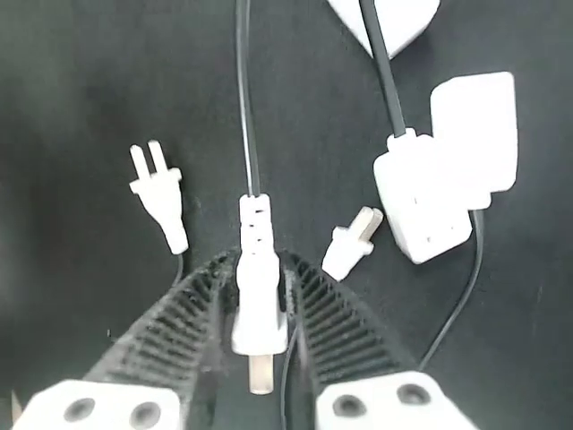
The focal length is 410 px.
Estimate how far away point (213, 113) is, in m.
0.20
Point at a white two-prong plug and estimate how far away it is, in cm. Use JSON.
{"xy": [260, 329], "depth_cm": 11.5}
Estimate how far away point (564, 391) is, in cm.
20.4
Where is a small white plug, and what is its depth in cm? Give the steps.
Location: (158, 190)
Edge pixels: (144, 207), (178, 185)
Apparent span = √((178 − 144)² + (207 − 185)²) = 40 px
True span ≈ 1.9 cm
Distance = focal length × true span / apparent span = 410 × 1.9 / 40 = 19.5 cm
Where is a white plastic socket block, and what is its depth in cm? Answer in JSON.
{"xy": [405, 18], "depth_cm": 17.5}
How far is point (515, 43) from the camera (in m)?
0.19
